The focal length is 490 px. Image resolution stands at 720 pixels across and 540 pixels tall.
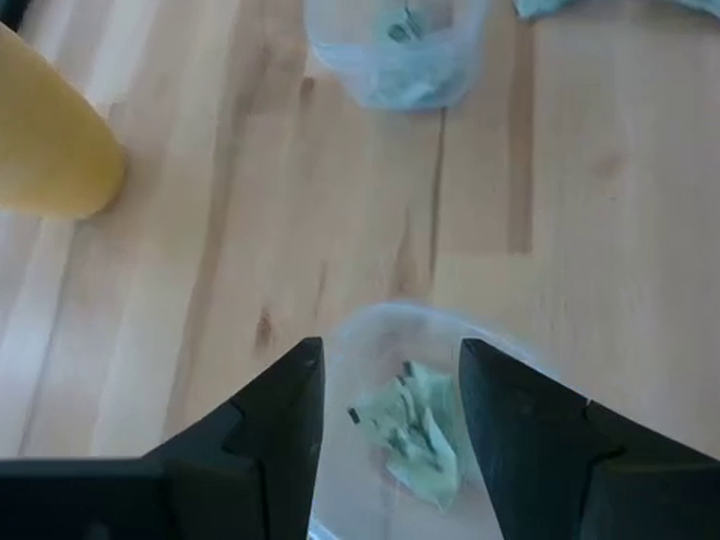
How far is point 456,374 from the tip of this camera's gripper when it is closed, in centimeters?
11.0

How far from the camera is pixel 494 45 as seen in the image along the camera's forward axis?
0.260 m

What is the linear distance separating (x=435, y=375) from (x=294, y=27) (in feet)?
0.768

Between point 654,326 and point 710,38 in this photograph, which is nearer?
point 654,326

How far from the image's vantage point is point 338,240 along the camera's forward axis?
24.9cm

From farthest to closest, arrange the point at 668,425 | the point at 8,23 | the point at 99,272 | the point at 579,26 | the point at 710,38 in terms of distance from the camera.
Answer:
the point at 8,23 > the point at 99,272 > the point at 579,26 > the point at 710,38 > the point at 668,425

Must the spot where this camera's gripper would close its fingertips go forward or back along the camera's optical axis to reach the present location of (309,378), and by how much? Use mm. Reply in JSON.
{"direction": "back", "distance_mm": 25}

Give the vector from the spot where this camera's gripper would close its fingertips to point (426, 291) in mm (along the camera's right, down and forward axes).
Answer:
(23, -10, 118)

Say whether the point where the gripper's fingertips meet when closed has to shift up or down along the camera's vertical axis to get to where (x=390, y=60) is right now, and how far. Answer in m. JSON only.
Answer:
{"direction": "up", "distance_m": 0.111}

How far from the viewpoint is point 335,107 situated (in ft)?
0.910

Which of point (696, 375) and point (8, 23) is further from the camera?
point (8, 23)

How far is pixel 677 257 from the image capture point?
202mm

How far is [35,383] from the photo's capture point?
276 mm

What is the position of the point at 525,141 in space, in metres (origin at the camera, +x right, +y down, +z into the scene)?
(0.080, -0.062, 0.237)

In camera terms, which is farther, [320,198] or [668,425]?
[320,198]

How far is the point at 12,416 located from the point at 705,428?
1.124 ft

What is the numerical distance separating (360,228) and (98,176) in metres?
0.164

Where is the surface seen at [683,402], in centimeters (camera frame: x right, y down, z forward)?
(12.3, 5.0, 18.5)

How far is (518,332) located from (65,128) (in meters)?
0.251

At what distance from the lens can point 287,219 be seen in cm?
26.2

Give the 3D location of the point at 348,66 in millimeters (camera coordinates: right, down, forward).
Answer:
(-5, -91, 218)

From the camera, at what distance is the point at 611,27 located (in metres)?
0.244

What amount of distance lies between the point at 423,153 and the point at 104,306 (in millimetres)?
201

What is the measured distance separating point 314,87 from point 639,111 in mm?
171

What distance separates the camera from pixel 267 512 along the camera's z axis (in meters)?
0.060

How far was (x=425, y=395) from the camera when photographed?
0.201 metres

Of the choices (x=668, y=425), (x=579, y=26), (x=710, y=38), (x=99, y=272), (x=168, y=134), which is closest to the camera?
(x=668, y=425)
